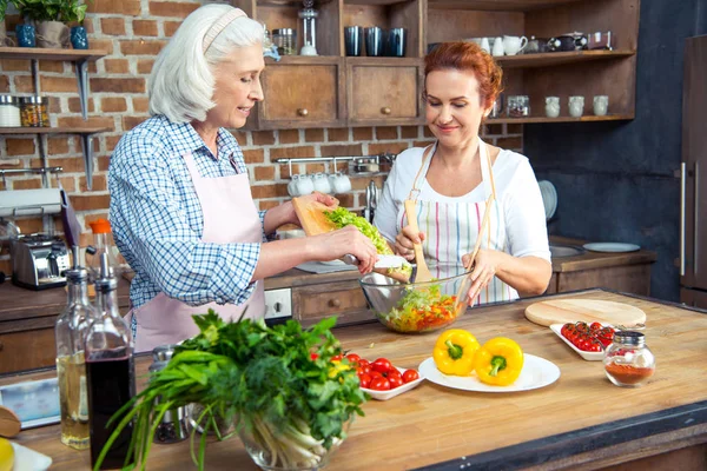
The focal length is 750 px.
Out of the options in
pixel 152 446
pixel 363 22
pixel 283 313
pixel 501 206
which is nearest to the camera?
pixel 152 446

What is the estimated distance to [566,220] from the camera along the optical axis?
4.47 metres

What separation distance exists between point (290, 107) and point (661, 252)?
2033 millimetres

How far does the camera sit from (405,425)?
146 cm

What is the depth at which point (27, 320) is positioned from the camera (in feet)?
9.37

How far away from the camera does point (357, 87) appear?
3689mm

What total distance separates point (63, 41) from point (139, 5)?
503 millimetres

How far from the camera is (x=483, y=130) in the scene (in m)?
4.46

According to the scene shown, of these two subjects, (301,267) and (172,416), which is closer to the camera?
(172,416)

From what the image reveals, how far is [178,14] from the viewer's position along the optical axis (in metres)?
3.61

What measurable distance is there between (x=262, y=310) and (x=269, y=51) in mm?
1459

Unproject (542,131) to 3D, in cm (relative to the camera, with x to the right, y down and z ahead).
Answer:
(115, -63, 457)

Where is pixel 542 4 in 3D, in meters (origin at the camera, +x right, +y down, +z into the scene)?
(1.06, -1.29, 4.20)

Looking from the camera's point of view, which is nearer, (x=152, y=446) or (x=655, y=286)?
(x=152, y=446)

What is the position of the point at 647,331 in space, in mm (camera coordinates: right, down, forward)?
(806, 263, 2061)

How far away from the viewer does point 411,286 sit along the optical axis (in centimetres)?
197

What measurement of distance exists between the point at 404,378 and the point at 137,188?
2.66 feet

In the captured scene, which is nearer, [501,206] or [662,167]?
[501,206]

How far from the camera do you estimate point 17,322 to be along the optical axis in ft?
9.33

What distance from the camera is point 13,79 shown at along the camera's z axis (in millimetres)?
3289

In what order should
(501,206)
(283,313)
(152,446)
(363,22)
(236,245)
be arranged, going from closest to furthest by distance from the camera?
(152,446) < (236,245) < (501,206) < (283,313) < (363,22)

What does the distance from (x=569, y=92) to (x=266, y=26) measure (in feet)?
5.85

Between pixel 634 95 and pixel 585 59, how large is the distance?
1.15 ft
